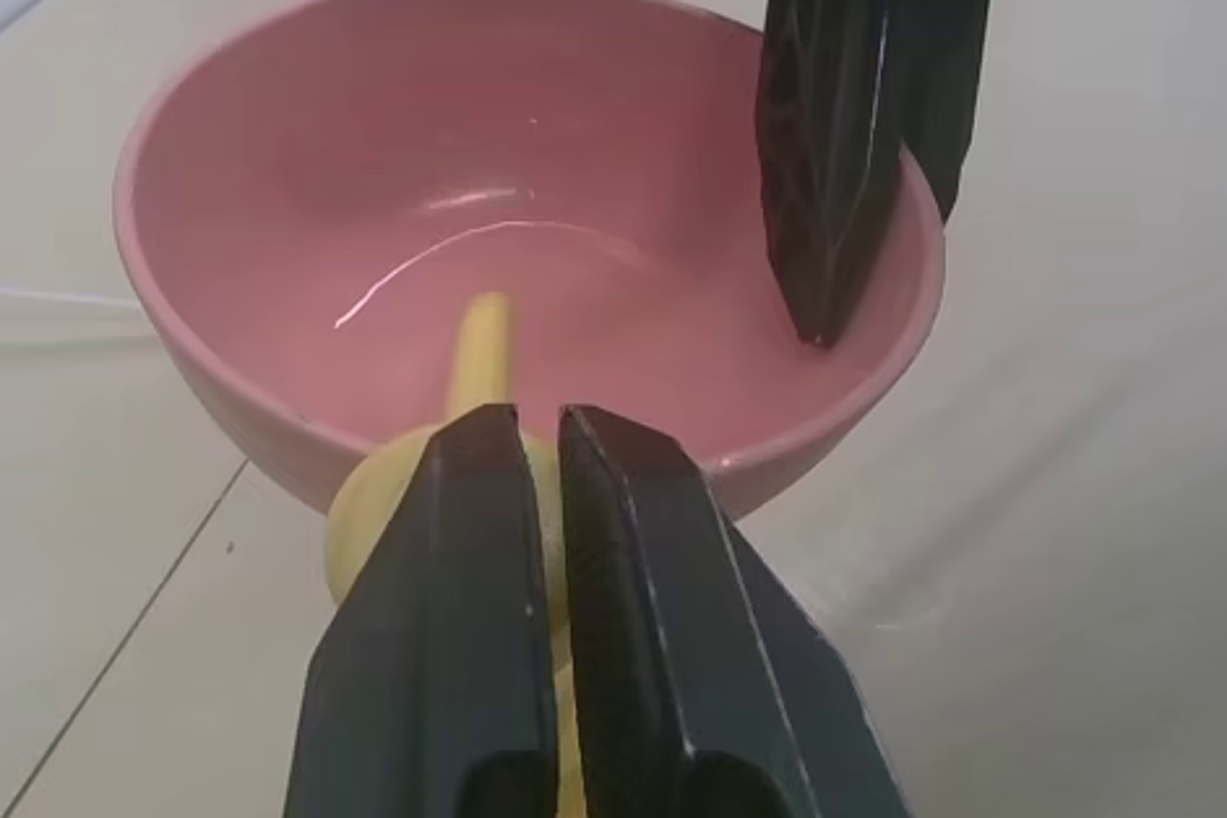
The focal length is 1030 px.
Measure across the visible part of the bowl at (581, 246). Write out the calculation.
Physical span ≈ 12.1 cm
Edges: (117, 238), (943, 254)
Span in pixels = √((943 - 117)² + (254 - 238)²) = 826 px
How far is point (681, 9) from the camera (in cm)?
19.6
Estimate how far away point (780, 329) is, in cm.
17.9
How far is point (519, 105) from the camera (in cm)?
21.3
